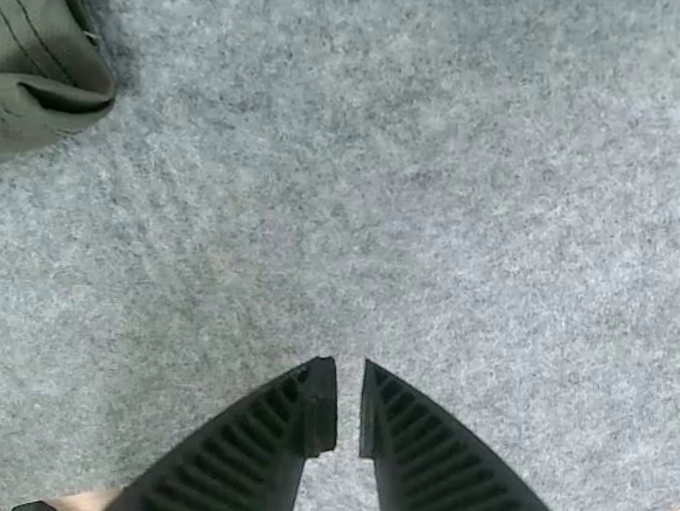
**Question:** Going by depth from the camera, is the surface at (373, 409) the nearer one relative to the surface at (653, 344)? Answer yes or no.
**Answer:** Yes.

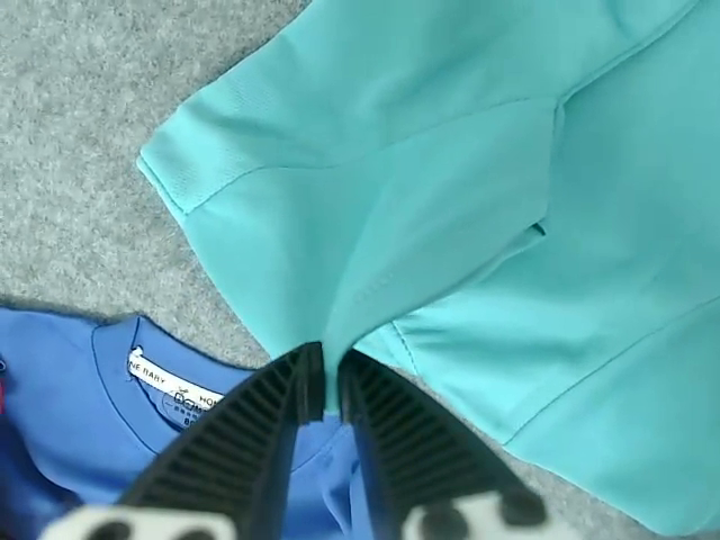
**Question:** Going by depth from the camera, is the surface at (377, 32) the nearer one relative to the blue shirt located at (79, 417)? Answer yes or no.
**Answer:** Yes.

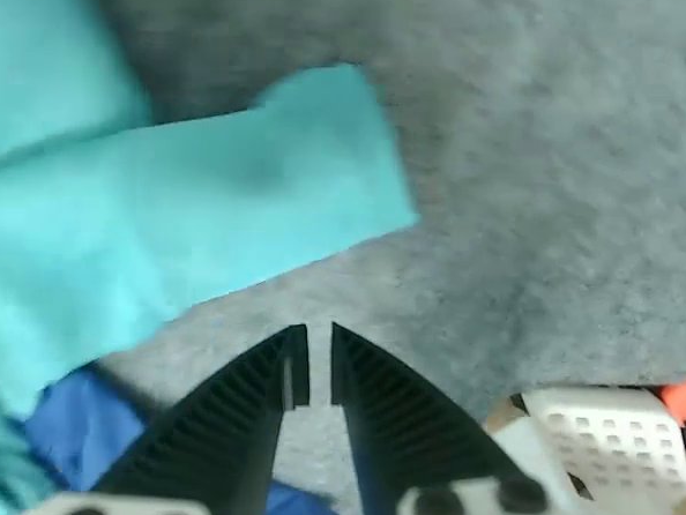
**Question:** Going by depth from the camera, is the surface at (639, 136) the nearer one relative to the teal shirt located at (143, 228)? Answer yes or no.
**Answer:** No.

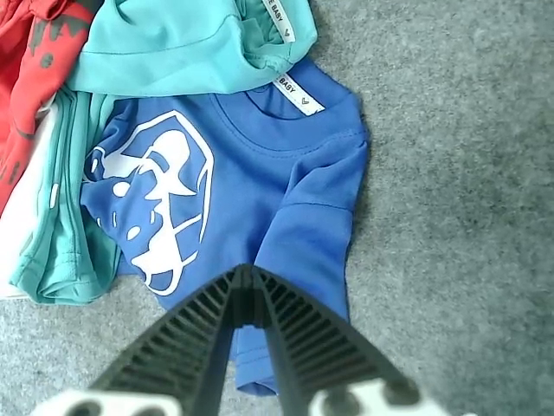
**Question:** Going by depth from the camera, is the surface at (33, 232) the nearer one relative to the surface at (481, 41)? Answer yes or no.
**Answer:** No.

